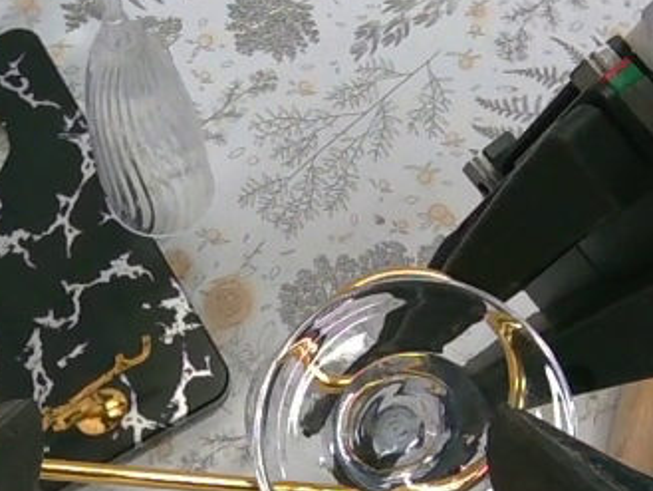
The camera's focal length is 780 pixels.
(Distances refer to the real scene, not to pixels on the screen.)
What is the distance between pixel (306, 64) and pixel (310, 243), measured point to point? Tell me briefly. 123 mm or so.
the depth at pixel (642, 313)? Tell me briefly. Estimated at 168 mm.
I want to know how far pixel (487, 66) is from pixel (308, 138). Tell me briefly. Close to 130 mm.
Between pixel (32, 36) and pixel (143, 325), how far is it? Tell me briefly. It's about 198 mm.
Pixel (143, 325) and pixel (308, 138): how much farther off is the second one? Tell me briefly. 74 mm.
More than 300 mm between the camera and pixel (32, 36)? yes
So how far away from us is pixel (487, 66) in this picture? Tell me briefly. Approximately 532 mm.
